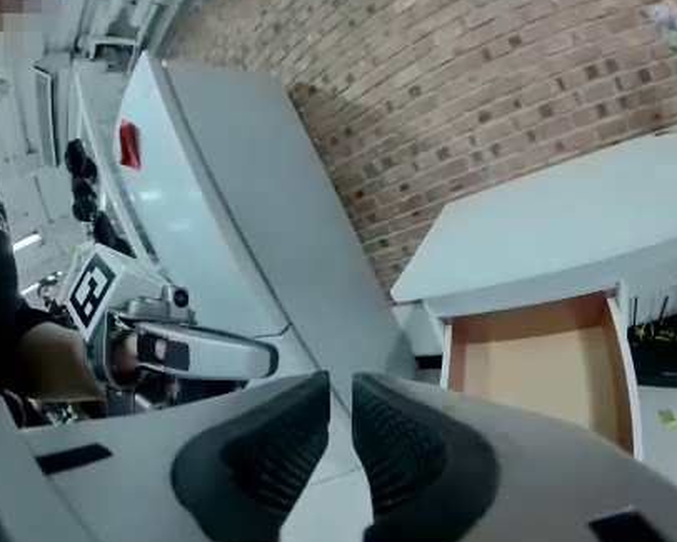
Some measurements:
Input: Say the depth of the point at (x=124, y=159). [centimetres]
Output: About 62.9 cm
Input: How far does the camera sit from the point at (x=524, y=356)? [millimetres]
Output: About 434 mm
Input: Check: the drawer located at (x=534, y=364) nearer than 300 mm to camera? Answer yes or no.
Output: No
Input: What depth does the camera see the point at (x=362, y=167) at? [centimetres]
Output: About 97.8 cm
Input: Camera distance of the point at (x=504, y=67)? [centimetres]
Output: About 56.4 cm
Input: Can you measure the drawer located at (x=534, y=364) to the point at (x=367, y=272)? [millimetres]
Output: About 739 mm
